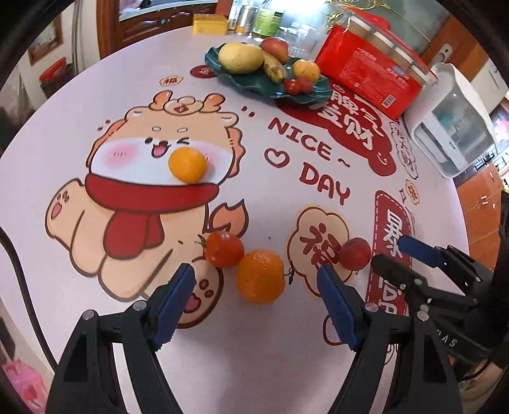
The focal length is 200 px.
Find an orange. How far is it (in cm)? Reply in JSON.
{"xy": [260, 270], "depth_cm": 12.6}
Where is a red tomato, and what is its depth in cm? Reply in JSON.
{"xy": [223, 250], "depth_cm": 13.8}
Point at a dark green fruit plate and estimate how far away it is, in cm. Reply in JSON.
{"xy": [257, 81], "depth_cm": 27.1}
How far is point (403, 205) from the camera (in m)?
0.257
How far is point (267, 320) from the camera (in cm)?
14.6
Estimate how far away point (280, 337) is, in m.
0.143
